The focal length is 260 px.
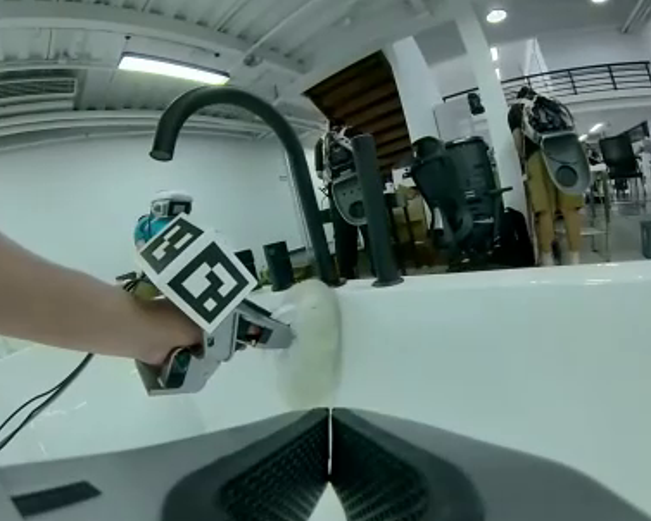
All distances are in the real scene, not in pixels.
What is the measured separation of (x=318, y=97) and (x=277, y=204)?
1873mm

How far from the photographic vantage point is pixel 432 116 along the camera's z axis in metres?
3.447

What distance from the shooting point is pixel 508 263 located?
1.922 meters

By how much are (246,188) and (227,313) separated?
162.79 inches

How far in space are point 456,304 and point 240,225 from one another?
3.934m

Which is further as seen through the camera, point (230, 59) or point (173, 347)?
point (230, 59)

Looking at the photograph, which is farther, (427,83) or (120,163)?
(427,83)

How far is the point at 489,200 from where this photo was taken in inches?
96.56

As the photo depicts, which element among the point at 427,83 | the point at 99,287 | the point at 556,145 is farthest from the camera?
the point at 427,83

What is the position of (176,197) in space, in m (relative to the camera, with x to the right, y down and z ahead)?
(-1.268, -0.550, 2.050)

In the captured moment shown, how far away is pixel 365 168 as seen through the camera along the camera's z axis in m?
0.311

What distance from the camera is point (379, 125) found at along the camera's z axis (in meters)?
3.831

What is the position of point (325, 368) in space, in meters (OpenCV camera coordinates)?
(-0.001, 0.148, 0.339)

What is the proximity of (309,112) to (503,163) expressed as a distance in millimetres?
3178

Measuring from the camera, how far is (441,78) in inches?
243.44

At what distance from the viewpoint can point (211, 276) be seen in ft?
0.669

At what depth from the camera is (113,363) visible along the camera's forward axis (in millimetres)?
653

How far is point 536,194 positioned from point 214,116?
3.921 meters

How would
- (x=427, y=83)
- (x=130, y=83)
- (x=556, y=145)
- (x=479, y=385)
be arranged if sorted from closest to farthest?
1. (x=479, y=385)
2. (x=556, y=145)
3. (x=130, y=83)
4. (x=427, y=83)

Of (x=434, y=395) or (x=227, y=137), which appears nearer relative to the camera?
(x=434, y=395)

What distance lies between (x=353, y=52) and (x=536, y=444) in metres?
3.501

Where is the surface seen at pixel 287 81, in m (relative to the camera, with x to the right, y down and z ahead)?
(-0.525, -2.437, 3.181)

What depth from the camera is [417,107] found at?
9.325 feet
